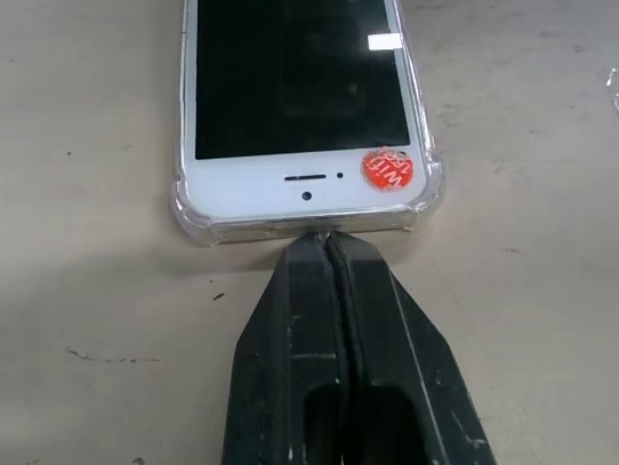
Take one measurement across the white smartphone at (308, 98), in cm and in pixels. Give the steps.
Physical size ≈ 5.9 cm
Opposite edges: (181, 98), (419, 98)
Apparent size = 419 - 181 = 238 px
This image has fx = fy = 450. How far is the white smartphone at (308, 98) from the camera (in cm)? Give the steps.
Depth = focal length × physical size / apparent size = 450 × 5.9 / 238 = 11.2 cm
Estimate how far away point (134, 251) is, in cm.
10.5
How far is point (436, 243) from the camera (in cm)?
10.3
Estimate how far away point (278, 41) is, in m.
0.116
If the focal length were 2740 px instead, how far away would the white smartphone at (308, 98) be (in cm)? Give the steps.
Depth = focal length × physical size / apparent size = 2740 × 5.9 / 238 = 67.9 cm
